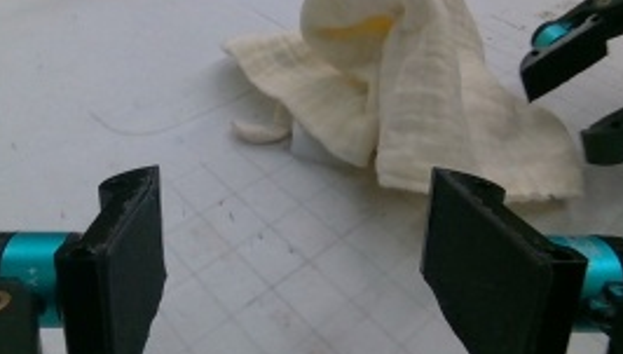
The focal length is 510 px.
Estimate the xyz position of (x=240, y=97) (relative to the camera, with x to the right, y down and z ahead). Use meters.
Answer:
(-0.041, -0.045, 0.284)

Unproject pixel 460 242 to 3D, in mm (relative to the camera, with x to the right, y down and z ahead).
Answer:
(26, 12, 94)

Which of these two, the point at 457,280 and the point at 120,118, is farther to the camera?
the point at 120,118

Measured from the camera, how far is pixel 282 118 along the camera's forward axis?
27.0 centimetres

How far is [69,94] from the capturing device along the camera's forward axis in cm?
26.8

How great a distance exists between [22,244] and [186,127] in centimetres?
19.0

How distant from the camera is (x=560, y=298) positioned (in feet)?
0.239

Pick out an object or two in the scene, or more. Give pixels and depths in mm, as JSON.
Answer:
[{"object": "cloth", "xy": [406, 76], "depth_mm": 210}]

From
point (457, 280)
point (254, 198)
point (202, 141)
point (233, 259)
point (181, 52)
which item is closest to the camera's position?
point (457, 280)

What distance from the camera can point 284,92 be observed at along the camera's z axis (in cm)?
25.8

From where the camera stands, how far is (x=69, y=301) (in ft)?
0.221

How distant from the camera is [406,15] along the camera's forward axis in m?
0.211

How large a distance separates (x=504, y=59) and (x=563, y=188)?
0.133 m

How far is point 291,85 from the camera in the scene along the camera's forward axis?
262 mm

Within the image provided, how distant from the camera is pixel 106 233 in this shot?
0.239ft

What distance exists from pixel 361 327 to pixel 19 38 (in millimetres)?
274

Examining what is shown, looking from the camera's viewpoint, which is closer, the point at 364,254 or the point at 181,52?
the point at 364,254

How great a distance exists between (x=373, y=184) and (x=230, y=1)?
0.199m
